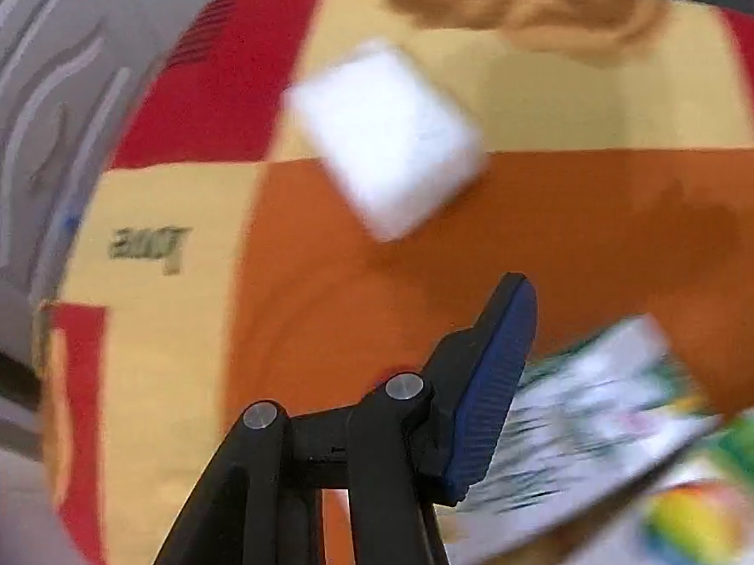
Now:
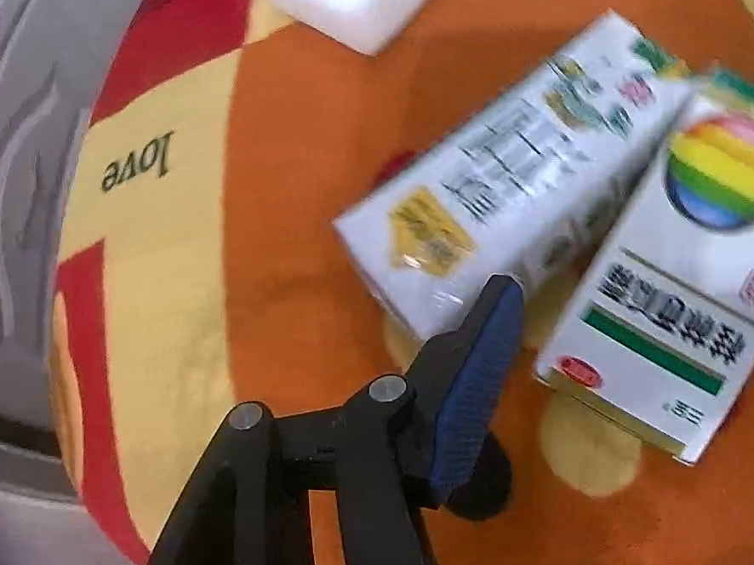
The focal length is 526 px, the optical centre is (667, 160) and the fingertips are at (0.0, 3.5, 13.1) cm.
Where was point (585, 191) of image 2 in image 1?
[570, 508]
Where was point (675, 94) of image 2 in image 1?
[677, 432]
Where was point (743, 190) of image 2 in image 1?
[700, 557]
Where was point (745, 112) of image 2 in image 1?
[732, 480]
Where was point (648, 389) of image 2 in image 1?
out of view
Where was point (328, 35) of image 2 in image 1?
[350, 198]
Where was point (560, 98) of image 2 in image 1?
[565, 414]
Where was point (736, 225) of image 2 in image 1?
out of view
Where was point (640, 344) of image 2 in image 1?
out of view
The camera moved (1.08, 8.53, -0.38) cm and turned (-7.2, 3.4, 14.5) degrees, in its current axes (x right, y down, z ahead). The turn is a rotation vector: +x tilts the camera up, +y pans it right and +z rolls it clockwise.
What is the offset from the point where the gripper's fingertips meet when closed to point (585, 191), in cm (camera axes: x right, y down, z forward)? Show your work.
In image 1: (570, 508)
Lens distortion: too large to triangulate
Depth by eye: about 14.7 cm
Right of the camera = (x - centre x) * depth / focal length = (585 - 667) * 14.7 / 526 = -2.3 cm
Down from the camera = (y - centre y) * depth / focal length = (191 - 160) * 14.7 / 526 = 0.9 cm
From the fingertips = (right, down, depth) - fingertips = (-2.3, 0.9, 14.7) - (0.0, 3.5, 13.1) = (-2.3, -2.6, 1.6) cm
If I closed now, would that point be between the fingertips? no
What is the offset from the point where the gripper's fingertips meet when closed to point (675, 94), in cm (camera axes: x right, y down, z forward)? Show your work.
In image 1: (677, 432)
Lens distortion: too large to triangulate
Depth by eye: about 16.6 cm
Right of the camera = (x - centre x) * depth / focal length = (675 - 667) * 16.6 / 526 = 0.3 cm
Down from the camera = (y - centre y) * depth / focal length = (94 - 160) * 16.6 / 526 = -2.1 cm
From the fingertips = (right, down, depth) - fingertips = (0.3, -2.1, 16.6) - (0.0, 3.5, 13.1) = (0.3, -5.6, 3.5) cm
If I closed now, would that point be between the fingertips? no
